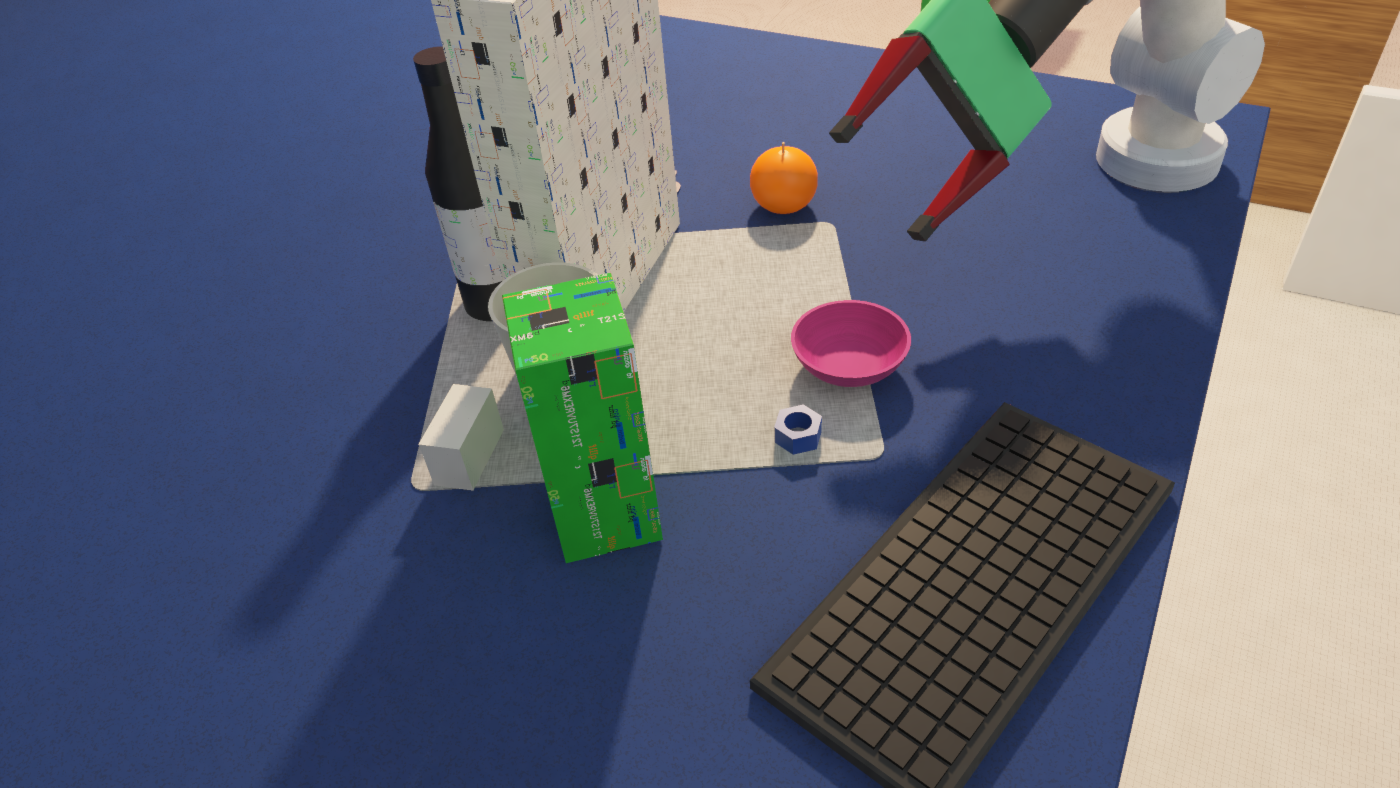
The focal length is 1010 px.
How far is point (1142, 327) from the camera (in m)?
0.83
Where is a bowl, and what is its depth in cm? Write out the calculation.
Location: (850, 342)
Edge pixels: (792, 343), (910, 343)
Size in pixels = 910 - 792 = 118 px
Actual size ≈ 9.3 cm
Distance = focal length · actual size / size in pixels = 1010 · 9.3 / 118 = 79.6 cm
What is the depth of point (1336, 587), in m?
1.63
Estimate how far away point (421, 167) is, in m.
1.09
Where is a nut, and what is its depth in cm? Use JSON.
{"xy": [798, 420], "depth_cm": 76.5}
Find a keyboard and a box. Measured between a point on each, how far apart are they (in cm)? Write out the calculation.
Keyboard: at (962, 602), depth ≈ 63.1 cm
Box: at (585, 414), depth ≈ 60.4 cm
Difference across the image ≈ 26.0 cm
Depth difference = 63.1 - 60.4 = 2.7 cm
Distance = √(difference across the image² + depth difference²) = √(26.0² + 2.7²) = 26.1 cm
